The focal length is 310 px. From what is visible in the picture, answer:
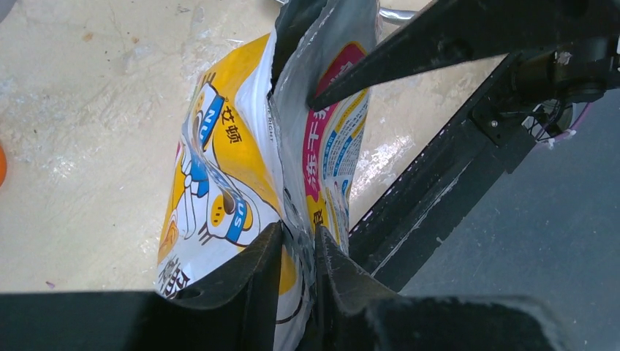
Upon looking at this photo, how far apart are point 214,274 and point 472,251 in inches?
18.13

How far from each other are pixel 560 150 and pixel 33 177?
713 mm

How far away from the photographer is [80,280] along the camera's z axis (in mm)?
371

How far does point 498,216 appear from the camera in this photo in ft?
1.521

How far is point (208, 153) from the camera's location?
0.181m

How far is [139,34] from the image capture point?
0.370m

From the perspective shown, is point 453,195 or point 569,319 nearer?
point 453,195

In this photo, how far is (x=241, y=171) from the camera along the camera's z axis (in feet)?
0.538

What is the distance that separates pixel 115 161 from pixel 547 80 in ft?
1.790

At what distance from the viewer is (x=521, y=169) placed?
0.467 metres

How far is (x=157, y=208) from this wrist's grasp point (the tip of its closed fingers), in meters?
0.299

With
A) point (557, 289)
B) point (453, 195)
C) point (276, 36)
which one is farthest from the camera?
point (557, 289)

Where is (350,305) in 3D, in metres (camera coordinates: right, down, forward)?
(0.007, 0.025, 0.062)

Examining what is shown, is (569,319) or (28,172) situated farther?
(569,319)

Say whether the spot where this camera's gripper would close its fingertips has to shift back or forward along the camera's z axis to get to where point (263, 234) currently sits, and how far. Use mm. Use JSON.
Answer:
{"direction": "back", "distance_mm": 23}

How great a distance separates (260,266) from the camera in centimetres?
9.7

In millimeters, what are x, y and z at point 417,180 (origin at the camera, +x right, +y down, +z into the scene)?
(143, 4, 441)

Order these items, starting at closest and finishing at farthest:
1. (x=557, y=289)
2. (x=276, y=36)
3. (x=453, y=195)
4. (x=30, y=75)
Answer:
1. (x=276, y=36)
2. (x=30, y=75)
3. (x=453, y=195)
4. (x=557, y=289)

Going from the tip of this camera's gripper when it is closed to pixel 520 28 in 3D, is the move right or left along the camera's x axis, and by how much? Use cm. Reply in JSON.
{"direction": "right", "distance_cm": 5.8}

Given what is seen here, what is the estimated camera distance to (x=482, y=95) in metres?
0.450

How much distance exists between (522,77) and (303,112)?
0.418 m

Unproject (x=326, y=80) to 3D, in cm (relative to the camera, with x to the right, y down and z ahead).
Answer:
(0.6, -5.0, 16.0)

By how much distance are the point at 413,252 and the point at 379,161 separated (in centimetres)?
13.7

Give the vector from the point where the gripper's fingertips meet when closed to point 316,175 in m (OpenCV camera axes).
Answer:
(0.009, -0.026, 0.032)

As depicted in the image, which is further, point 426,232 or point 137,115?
point 426,232

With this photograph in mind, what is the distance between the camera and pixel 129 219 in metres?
0.378

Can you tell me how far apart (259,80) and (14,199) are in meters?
0.396
